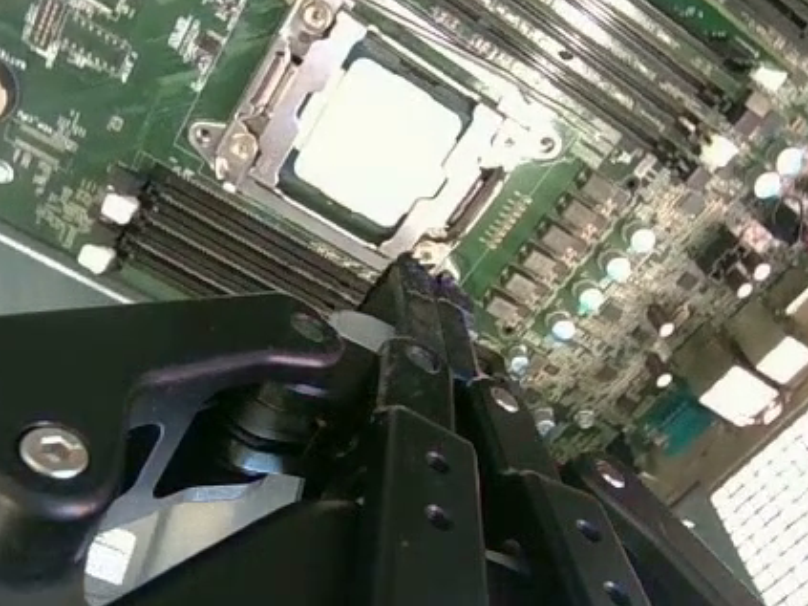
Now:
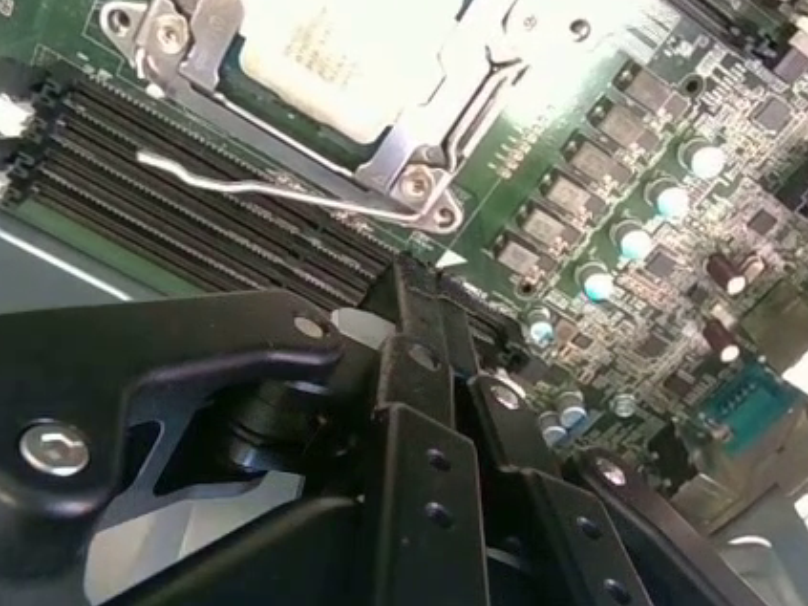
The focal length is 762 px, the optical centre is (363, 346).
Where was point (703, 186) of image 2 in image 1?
[642, 255]
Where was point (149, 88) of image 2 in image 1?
[224, 185]
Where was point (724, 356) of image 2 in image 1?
[660, 382]
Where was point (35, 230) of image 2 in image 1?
[128, 286]
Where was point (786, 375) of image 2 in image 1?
[703, 398]
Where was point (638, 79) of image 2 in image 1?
[591, 179]
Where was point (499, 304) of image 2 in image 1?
[487, 342]
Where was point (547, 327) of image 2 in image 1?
[524, 360]
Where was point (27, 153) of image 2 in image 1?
[130, 233]
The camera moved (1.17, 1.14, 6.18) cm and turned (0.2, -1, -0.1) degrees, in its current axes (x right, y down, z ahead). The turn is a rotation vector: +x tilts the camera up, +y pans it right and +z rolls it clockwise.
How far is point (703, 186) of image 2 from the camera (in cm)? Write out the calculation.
Match in image 1: (642, 255)
Lens distortion: small
With the camera's turn undone = (642, 255) rotated by (-0.2, 1, 0.1) degrees = (657, 258)
Disparity in y = 258 - 186 = 72 px
Pixels from centre = 258 - 346 = -88 px
Depth = (focal length · move down - pixels from centre · move ahead) / disparity = (762 · 1.14 - (-88) · 6.18) / 72 = (868.68 - (-543.84)) / 72 = 1412.52 / 72 = 19.6 cm
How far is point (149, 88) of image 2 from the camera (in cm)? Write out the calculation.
Match in image 1: (224, 185)
Lens distortion: small
With the camera's turn undone = (224, 185) rotated by (-0.2, 1, 0.1) degrees = (238, 188)
Disparity in y = 188 - 88 = 100 px
Pixels from centre = 188 - 346 = -158 px
Depth = (focal length · move down - pixels from centre · move ahead) / disparity = (762 · 1.14 - (-158) · 6.18) / 100 = (868.68 - (-976.44)) / 100 = 1845.12 / 100 = 18.5 cm
